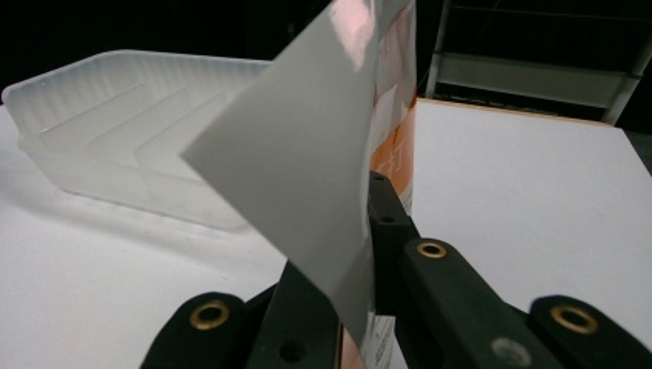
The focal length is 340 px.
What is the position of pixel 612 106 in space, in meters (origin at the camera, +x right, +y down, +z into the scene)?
(1.171, -0.315, 1.352)

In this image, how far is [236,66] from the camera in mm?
322

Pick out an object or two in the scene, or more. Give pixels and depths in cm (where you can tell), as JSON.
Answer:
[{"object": "bin", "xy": [131, 122], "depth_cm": 28.8}, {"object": "packet", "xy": [323, 162]}]

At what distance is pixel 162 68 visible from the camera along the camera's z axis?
347mm

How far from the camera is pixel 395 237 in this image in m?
0.08

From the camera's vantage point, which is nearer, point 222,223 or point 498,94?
point 222,223

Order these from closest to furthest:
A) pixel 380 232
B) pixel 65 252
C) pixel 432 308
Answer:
pixel 432 308 → pixel 380 232 → pixel 65 252

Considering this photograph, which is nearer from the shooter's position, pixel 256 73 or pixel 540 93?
pixel 256 73

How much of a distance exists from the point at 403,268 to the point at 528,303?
18.5 centimetres

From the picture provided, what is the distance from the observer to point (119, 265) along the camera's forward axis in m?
0.24

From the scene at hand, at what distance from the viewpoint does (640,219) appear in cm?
26.4

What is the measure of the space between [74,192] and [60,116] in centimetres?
7.7

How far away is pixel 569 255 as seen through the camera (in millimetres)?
237

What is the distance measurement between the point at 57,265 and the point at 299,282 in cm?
26.3

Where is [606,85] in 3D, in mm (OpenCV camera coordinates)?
(1142, -402, 1347)

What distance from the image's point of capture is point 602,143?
355 mm

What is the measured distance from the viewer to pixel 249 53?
1.63 meters
